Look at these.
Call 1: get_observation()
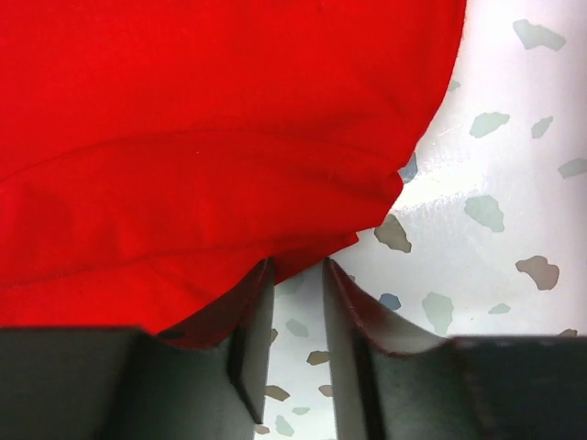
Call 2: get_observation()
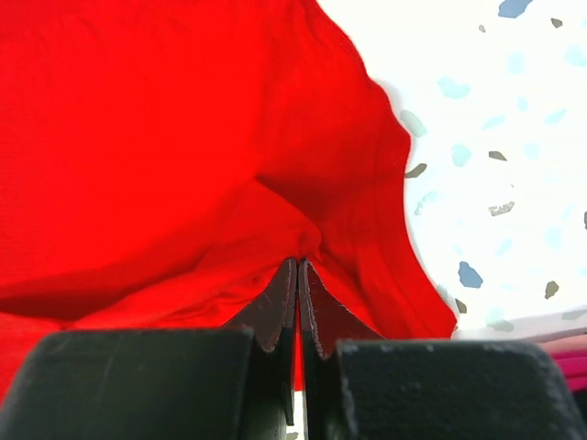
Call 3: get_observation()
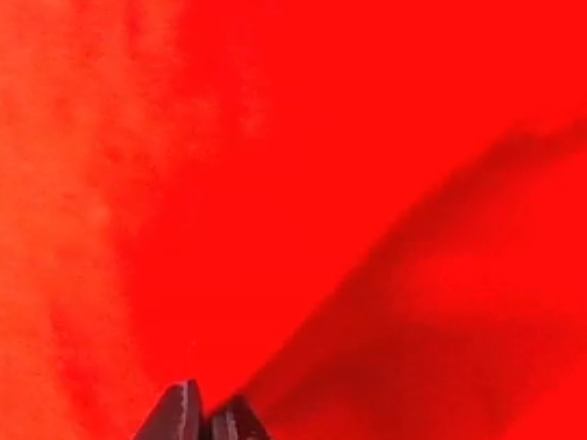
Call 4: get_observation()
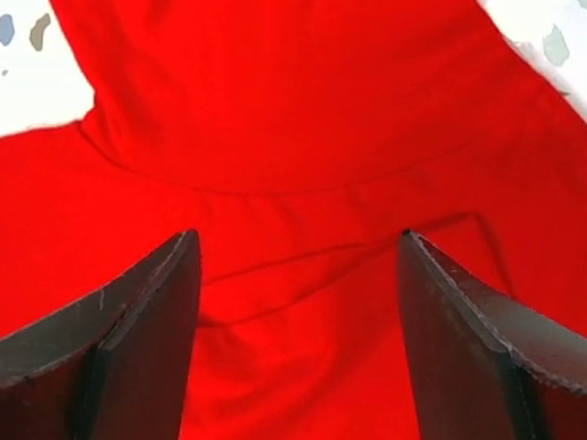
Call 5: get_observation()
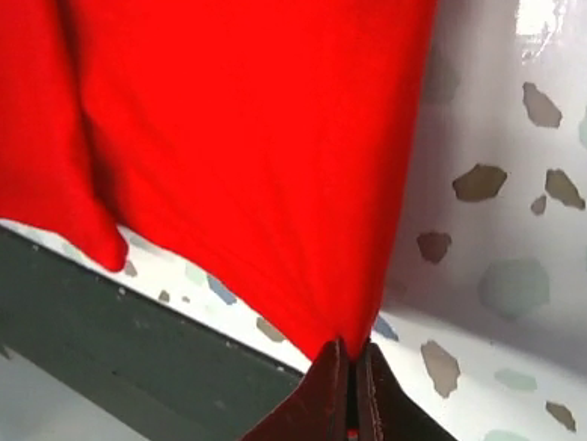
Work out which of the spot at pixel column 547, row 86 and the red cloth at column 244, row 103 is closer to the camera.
The spot at pixel column 547, row 86.

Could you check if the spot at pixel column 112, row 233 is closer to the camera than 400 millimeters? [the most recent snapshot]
Yep.

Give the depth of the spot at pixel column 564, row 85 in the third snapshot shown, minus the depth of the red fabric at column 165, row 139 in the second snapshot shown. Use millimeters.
-96 millimeters.

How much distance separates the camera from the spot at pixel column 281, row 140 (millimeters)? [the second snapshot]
225 millimeters.

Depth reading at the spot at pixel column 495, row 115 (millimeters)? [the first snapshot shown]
130 millimeters.

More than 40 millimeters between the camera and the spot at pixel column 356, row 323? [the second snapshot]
Yep.

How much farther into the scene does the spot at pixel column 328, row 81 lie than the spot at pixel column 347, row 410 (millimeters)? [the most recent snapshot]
36 millimeters.

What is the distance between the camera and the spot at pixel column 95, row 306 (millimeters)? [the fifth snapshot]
296 millimeters.

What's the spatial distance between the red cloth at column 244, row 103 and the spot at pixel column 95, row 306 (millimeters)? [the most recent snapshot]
176 millimeters.

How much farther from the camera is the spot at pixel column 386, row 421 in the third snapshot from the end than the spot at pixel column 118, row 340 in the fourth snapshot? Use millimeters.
86 millimeters.

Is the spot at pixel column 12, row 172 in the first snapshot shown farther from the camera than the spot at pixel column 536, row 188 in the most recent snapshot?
Yep.

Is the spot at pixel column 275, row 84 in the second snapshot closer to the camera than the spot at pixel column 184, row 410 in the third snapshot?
Nope.

